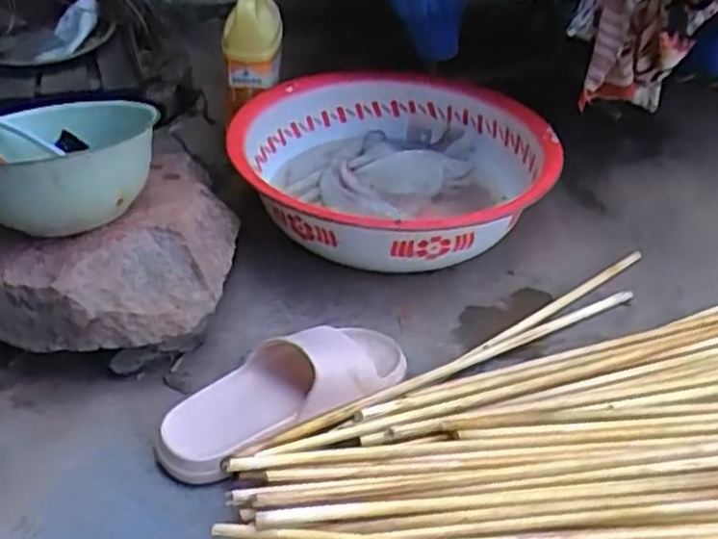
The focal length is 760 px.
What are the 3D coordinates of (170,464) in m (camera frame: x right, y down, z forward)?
(-0.161, 0.166, 0.647)

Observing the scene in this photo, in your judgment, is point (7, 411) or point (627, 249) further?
point (627, 249)

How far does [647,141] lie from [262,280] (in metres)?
0.673

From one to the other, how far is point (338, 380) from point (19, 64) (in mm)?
782

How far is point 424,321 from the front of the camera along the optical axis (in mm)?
833

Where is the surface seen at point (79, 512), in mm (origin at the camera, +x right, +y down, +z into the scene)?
(-235, 204, 636)

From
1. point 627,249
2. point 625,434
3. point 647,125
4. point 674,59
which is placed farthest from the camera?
point 647,125

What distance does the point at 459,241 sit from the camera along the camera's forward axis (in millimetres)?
829

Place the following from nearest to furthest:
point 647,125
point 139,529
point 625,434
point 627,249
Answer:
point 139,529 → point 625,434 → point 627,249 → point 647,125

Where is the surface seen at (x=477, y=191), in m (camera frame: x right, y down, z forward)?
(0.161, -0.107, 1.030)

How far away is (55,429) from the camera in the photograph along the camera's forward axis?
0.713m

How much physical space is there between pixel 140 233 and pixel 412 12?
0.427m

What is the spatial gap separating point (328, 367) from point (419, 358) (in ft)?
0.475

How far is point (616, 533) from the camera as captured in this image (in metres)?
0.612

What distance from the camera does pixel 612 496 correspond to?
634mm

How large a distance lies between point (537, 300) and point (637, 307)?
12.2 cm

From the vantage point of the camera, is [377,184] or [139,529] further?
[377,184]

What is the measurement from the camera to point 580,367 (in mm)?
758

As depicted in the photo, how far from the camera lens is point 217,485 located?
64.3cm

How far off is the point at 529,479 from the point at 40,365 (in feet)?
1.596

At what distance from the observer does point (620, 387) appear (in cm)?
72.9

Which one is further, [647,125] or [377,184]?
[647,125]

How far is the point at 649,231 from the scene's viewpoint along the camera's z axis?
996 mm
